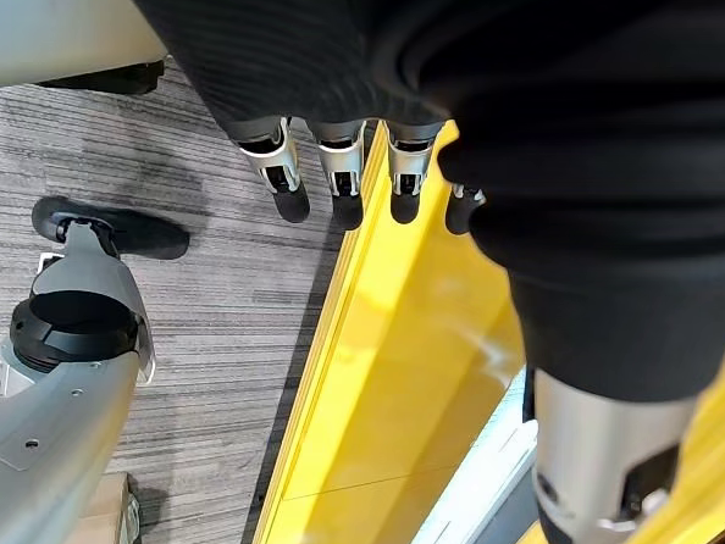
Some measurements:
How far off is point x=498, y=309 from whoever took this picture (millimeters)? I'd estimate 649 millimeters.
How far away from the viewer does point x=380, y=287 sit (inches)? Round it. About 21 inches from the camera.
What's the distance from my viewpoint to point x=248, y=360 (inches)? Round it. 29 inches from the camera.
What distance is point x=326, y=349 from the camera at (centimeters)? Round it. About 55 centimeters.
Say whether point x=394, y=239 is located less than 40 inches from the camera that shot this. yes
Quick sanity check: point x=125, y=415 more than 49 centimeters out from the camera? no
